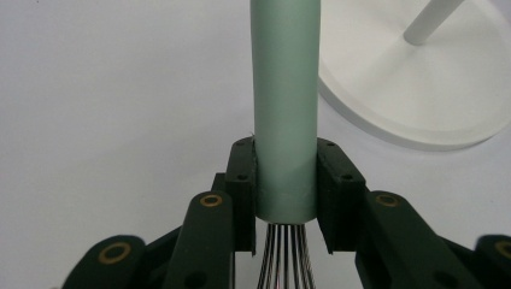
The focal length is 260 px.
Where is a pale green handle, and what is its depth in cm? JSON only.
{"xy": [285, 18], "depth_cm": 7.8}
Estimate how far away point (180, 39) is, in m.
0.22
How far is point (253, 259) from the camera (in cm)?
16.3
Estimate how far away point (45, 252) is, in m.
0.16
